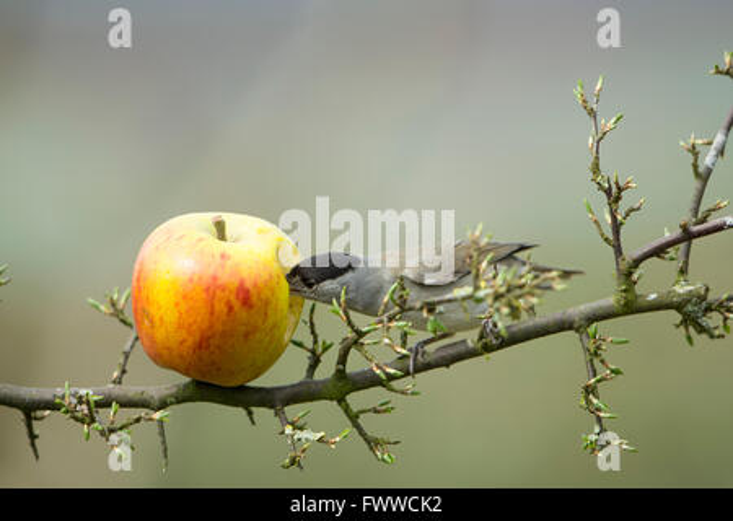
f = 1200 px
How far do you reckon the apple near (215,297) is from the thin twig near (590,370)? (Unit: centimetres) As the crow flies, the apple near (215,297) to the thin twig near (590,370) is 16.3 cm.
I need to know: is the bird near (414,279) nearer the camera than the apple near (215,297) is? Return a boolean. false
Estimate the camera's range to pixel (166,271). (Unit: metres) Pixel (166,271) appears at a camera distance of 0.530 m.
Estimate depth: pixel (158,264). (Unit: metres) Pixel (158,264) is at a depth of 0.533 m.
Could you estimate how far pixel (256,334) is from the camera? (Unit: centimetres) Relative to the camera, pixel (256,334) sits at a depth of 53.0 cm.
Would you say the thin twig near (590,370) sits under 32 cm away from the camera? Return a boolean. false
